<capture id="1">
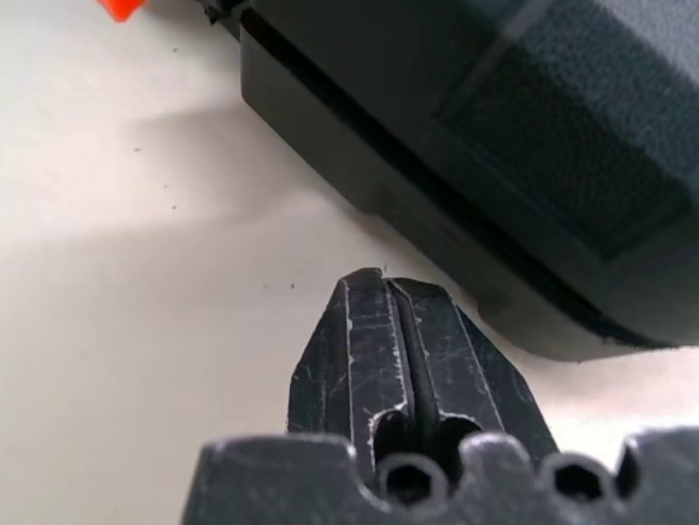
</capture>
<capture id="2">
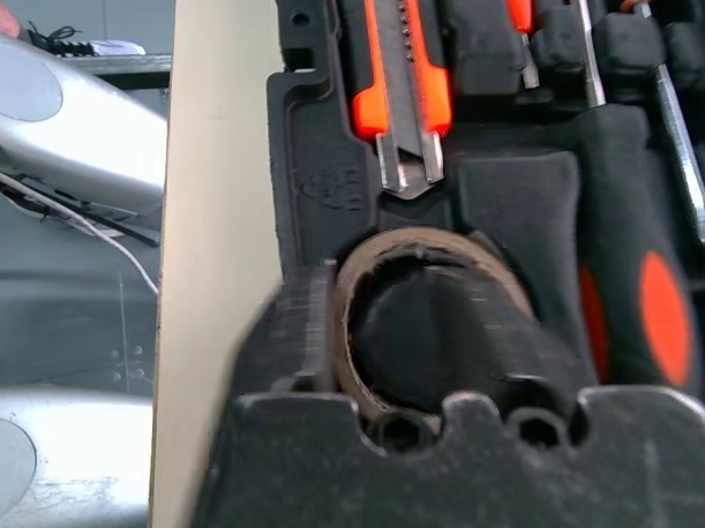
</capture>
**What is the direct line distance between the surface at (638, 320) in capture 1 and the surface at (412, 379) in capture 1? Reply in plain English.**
About 36mm, straight-line.

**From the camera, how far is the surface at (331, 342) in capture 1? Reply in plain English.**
That's 71mm.

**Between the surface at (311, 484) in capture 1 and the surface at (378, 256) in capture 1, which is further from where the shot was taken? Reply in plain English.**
Probably the surface at (378, 256) in capture 1.

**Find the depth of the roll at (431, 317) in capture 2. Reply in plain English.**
It's roughly 113mm from the lens.

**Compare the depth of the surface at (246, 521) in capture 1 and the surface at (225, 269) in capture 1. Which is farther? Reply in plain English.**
The surface at (225, 269) in capture 1 is further away.

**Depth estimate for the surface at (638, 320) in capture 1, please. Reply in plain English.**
80mm.

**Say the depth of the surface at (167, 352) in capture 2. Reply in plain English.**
I'd estimate 133mm.

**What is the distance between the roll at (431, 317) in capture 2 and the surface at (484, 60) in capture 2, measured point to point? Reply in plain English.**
Estimated: 79mm.

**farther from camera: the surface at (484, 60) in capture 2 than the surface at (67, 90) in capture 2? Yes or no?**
No

